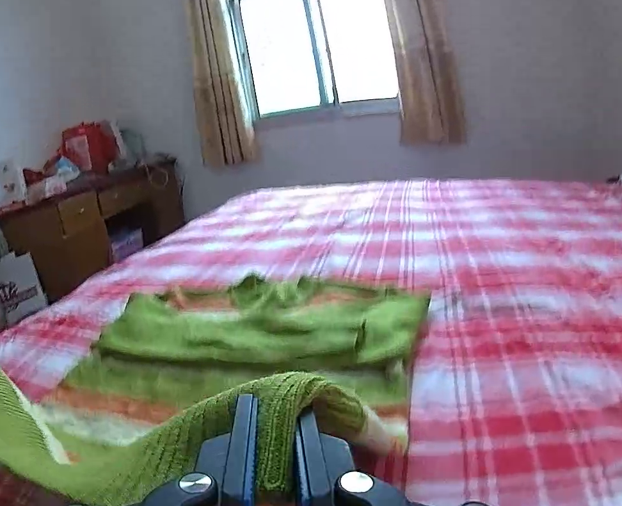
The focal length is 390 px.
<question>Compare the depth of pixel column 569, row 446 and pixel column 358, row 135; which is closer to the camera?
Options: pixel column 358, row 135 | pixel column 569, row 446</question>
<answer>pixel column 569, row 446</answer>
<question>what depth is pixel column 561, row 52 at
Options: 1.78 m | 1.03 m</question>
<answer>1.78 m</answer>
<question>More than 1 m between the camera and pixel column 161, row 18?
Options: No | Yes</question>
<answer>Yes</answer>
<question>Need depth of pixel column 121, row 182 from the camera.
Options: 2.11 m | 1.48 m</question>
<answer>2.11 m</answer>
<question>How far away does pixel column 340, row 285 sit from the point where this was shot?
Options: 0.28 m | 0.58 m</question>
<answer>0.58 m</answer>
<question>Tell me the distance from the camera to pixel column 390, row 310.
Options: 0.84 m | 0.48 m</question>
<answer>0.48 m</answer>
<question>Please determine how far apart pixel column 340, row 285 and pixel column 569, row 446 are.
Options: 0.39 m | 0.82 m | 1.72 m</question>
<answer>0.39 m</answer>
